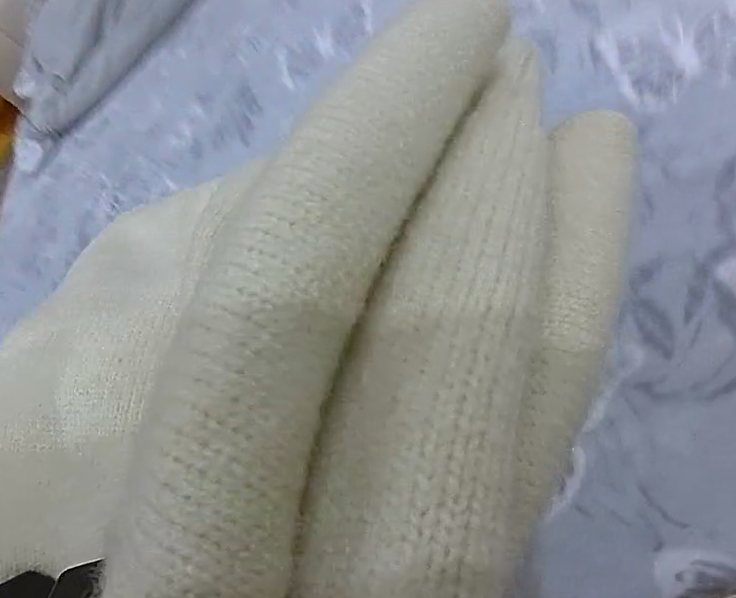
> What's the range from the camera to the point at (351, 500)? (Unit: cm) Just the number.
7
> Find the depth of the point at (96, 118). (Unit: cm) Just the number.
105
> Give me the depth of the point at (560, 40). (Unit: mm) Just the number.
385
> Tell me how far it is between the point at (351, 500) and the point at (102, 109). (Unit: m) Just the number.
1.17
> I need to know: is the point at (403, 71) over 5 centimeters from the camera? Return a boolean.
true
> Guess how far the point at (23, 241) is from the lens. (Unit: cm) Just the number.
98
